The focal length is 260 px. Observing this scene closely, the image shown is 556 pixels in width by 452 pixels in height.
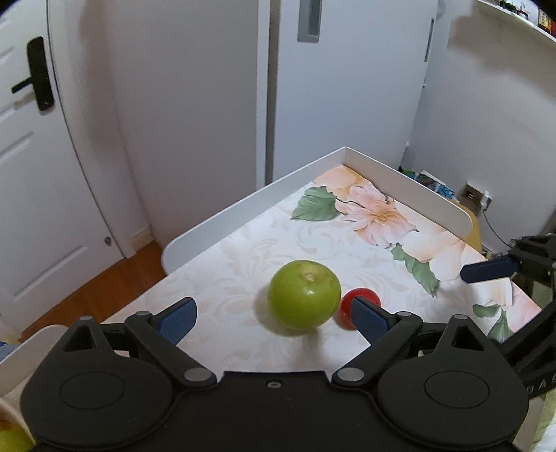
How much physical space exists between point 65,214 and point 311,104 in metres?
1.009

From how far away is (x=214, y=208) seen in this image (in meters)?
0.515

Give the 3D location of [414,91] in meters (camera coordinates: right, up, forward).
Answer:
(0.507, 0.543, 0.729)

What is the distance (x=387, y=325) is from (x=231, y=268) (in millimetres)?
156

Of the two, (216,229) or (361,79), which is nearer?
(216,229)

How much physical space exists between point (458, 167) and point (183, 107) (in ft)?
4.213

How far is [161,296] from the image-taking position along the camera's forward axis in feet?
0.668

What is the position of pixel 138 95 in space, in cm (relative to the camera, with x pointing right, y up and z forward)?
(-34.5, 37.0, 51.6)

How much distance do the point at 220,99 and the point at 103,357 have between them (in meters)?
0.347

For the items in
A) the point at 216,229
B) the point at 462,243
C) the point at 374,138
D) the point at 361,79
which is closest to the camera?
the point at 216,229

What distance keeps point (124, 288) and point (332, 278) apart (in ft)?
3.801

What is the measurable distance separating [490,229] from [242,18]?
150.0 cm

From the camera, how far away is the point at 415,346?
85 millimetres

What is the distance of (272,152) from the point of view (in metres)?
0.351

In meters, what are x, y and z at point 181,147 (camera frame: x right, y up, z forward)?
(-0.191, 0.192, 0.485)

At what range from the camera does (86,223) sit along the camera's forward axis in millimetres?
895

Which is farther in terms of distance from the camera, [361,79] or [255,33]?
[361,79]

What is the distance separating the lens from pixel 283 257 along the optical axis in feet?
0.796

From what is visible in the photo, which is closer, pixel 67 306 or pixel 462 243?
pixel 462 243

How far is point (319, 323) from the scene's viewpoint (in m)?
0.175

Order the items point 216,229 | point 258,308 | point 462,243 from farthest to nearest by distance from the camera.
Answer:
point 462,243
point 216,229
point 258,308

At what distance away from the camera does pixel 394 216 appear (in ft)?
0.955

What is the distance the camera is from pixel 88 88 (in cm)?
61.1
